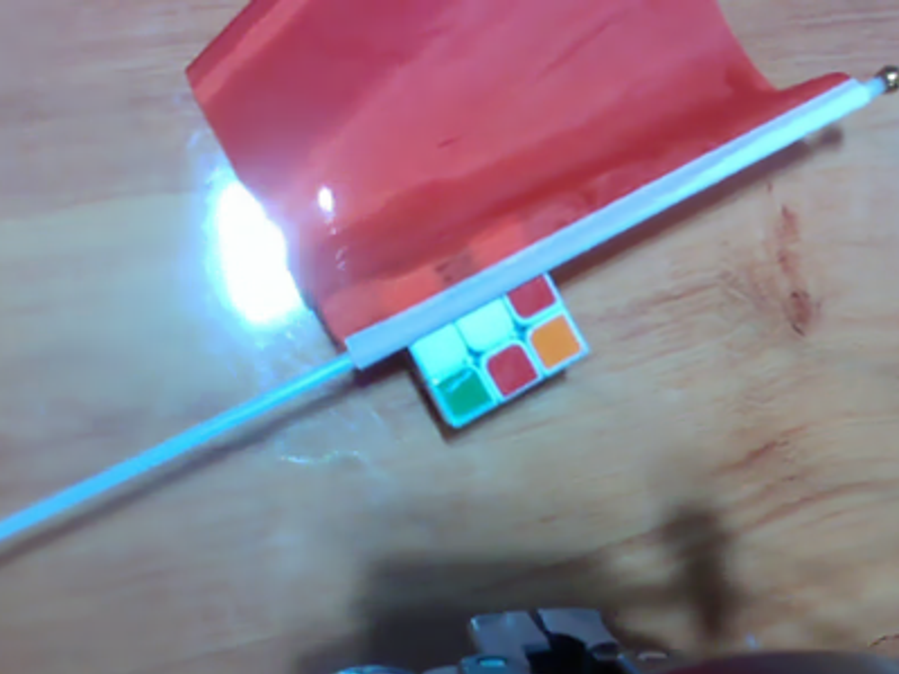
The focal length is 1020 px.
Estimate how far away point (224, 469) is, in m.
0.407
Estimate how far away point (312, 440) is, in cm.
40.8
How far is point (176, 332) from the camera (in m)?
0.406
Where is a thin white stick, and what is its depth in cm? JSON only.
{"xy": [41, 515], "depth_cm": 40.4}
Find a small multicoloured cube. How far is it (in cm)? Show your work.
Position in the image: (512, 346)
Endpoints: (430, 389), (569, 315)
Size in pixels = sqrt((569 - 430)^2 + (389 - 315)^2) = 157 px
True size ≈ 5.5 cm
Depth = focal length * true size / size in pixels = 1020 * 5.5 / 157 = 35.7 cm
